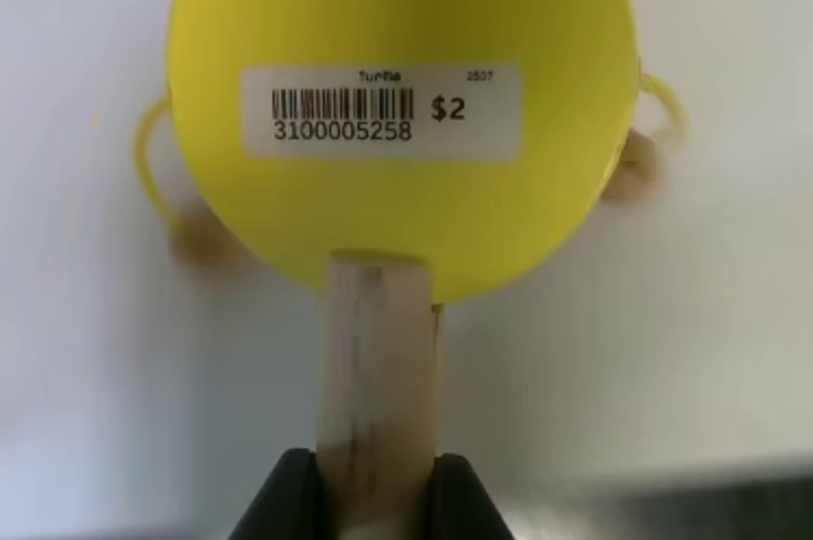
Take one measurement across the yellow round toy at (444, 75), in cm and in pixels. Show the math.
Actual size ≈ 5.4 cm
Endpoints: (168, 75), (639, 75)
Size in the image = 639 - 168 = 471 px
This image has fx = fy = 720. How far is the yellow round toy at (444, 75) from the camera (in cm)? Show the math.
Depth = focal length * actual size / size in the image = 720 * 5.4 / 471 = 8.3 cm
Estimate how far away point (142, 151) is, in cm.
12.4
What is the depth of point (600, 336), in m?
0.124
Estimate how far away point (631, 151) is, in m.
0.125
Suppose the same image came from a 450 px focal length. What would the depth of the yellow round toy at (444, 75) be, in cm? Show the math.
Depth = focal length * actual size / size in the image = 450 * 5.4 / 471 = 5.2 cm
